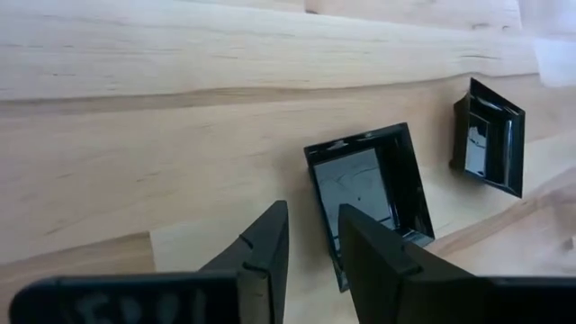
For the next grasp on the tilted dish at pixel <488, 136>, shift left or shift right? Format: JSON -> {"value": "right"}
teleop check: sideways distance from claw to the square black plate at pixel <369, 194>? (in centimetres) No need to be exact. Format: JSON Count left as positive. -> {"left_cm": -3}
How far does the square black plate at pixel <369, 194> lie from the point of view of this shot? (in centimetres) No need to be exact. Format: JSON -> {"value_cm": 15}
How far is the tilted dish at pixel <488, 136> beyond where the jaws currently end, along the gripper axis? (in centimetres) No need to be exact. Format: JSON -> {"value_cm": 10}
